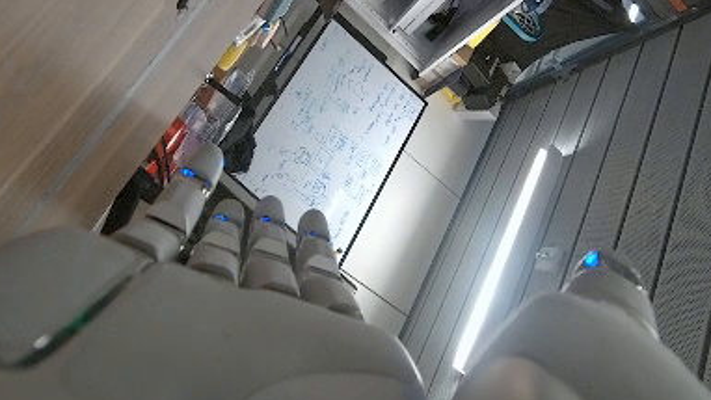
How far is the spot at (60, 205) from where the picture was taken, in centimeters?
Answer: 40.9
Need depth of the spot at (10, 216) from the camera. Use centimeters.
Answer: 31.5
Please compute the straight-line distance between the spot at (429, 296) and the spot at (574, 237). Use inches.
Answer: 37.9
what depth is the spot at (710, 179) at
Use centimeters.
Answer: 153.0
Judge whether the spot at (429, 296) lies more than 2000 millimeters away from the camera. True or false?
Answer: true
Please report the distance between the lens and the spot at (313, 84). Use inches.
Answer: 90.4
